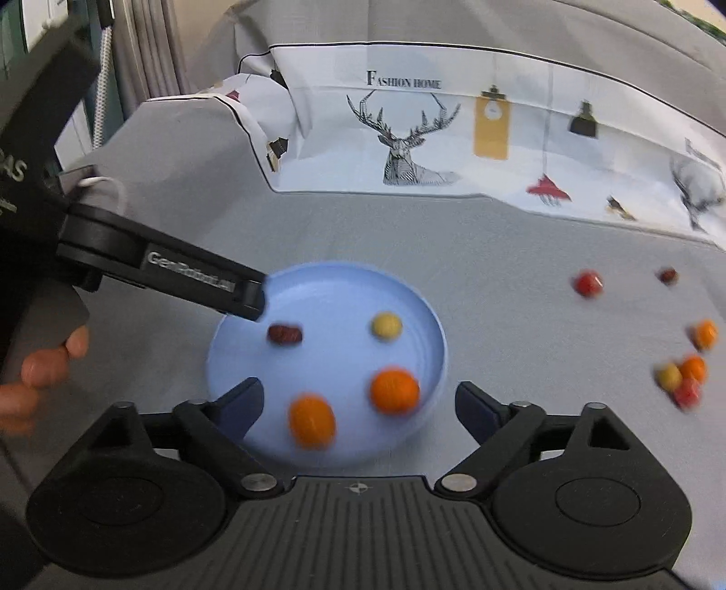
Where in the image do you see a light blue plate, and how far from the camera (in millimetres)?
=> x=421, y=318, 300mm
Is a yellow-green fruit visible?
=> yes
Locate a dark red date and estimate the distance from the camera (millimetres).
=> x=285, y=334, 293mm
